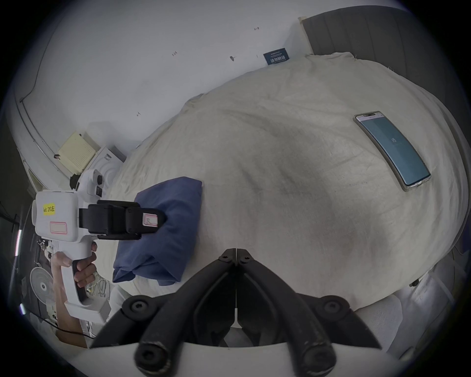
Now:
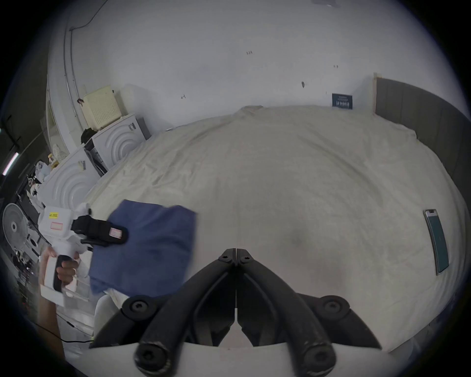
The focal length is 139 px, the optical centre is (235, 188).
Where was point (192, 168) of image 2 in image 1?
[146, 170]
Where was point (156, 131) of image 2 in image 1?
[129, 151]
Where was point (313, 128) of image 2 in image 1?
[233, 95]
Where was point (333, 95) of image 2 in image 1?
[265, 55]
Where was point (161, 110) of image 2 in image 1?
[125, 132]
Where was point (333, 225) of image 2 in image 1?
[218, 169]
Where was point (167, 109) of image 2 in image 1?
[130, 130]
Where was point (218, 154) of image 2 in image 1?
[161, 152]
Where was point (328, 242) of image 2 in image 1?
[211, 184]
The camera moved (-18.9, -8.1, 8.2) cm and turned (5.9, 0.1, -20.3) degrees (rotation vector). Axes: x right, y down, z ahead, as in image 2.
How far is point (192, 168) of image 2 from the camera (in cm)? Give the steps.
Same point in image 1: (146, 170)
Lens distortion: too large to triangulate
Depth by eye ≈ 42.0 cm
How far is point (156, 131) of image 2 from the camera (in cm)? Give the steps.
Same point in image 1: (129, 151)
Lens distortion: too large to triangulate
Depth by eye ≈ 132.9 cm
